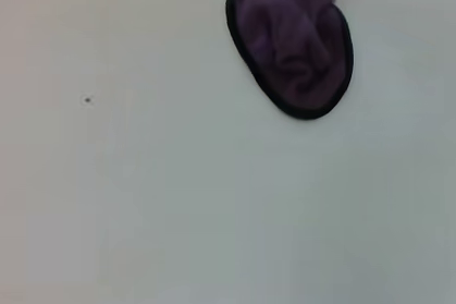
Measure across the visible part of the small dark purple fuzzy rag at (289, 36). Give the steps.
Real size ≈ 13.2 cm
Endpoints: (226, 10), (352, 62)
Size in the image = √((352 − 226)² + (62 − 10)²) = 136 px
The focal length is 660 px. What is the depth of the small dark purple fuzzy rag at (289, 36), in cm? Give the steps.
Depth = focal length × real size ÷ size in the image = 660 × 13.2 ÷ 136 = 64.1 cm
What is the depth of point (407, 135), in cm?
57.7
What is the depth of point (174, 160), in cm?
54.8
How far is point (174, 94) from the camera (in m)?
0.581
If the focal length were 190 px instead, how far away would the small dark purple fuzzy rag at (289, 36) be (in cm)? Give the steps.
Depth = focal length × real size ÷ size in the image = 190 × 13.2 ÷ 136 = 18.4 cm
